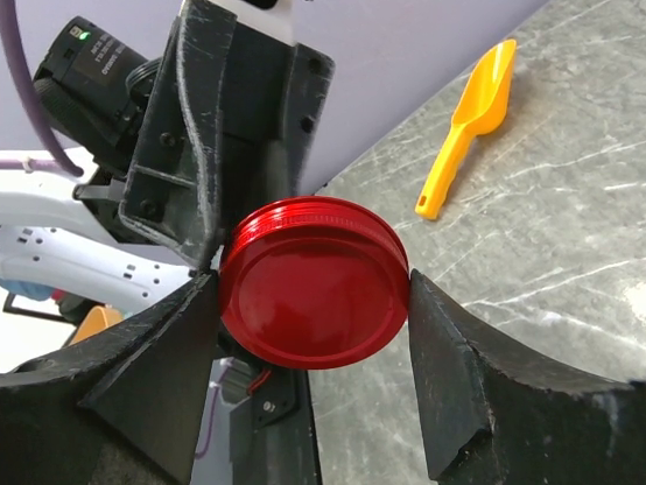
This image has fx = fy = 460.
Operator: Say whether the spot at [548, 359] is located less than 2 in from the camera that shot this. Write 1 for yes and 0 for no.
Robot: 0
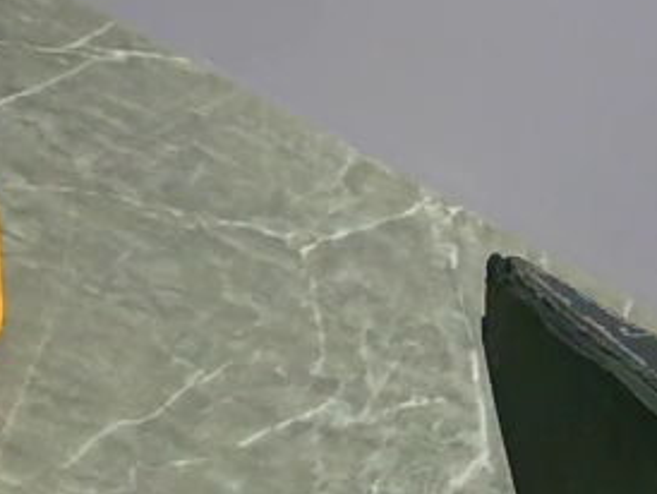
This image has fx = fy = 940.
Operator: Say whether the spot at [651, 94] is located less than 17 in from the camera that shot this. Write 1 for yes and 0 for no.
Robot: 0
